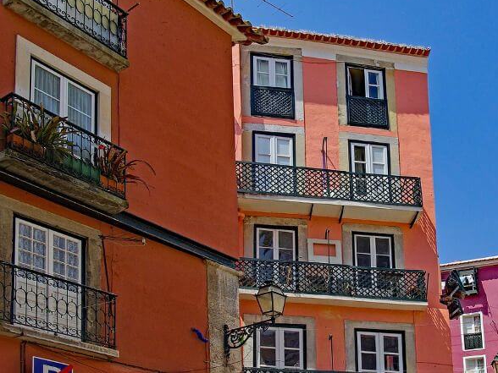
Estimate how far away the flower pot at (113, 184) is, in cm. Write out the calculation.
Edge pixels: (99, 180), (125, 192)
Real span ≈ 37.8 cm
Span in the image = √((125 − 99)² + (192 − 180)²) = 29 px
Focal length ≈ 1100 px
Depth = focal length × real span ÷ span in the image = 1100 × 37.8 ÷ 29 = 1433.8 cm
